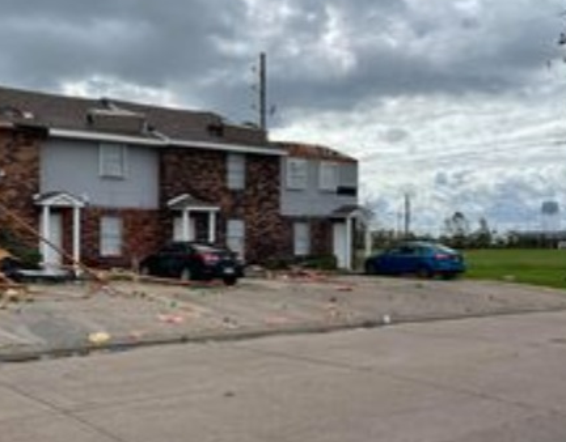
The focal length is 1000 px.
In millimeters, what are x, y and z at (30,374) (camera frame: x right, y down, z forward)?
(-3233, 1976, 12649)

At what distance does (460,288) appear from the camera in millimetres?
33293

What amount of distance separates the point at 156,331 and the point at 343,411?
8624 millimetres

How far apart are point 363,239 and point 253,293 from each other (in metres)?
32.2

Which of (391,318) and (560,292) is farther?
(560,292)

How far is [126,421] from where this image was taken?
926 cm

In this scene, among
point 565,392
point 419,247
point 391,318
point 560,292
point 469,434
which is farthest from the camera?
point 419,247

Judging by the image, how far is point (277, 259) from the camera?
43.5 metres

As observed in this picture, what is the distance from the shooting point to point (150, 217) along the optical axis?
1526 inches

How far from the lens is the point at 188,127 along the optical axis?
139 ft

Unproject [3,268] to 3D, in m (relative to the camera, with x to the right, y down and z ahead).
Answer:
(-8.26, 1.41, 29.13)

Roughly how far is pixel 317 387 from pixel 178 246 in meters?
22.6

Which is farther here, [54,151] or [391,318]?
[54,151]

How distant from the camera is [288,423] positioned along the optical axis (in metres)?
9.35

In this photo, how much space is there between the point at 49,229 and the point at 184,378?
23.6m

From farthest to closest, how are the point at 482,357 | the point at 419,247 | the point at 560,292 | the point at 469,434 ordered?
the point at 419,247 → the point at 560,292 → the point at 482,357 → the point at 469,434

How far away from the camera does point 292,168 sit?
148ft

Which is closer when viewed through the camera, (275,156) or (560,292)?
(560,292)

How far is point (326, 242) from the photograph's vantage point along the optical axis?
46.4m

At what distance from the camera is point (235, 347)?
1638cm

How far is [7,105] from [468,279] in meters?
19.0

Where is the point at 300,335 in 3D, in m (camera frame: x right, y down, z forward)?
(0.33, 2.18, 19.06)

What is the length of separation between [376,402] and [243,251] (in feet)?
104
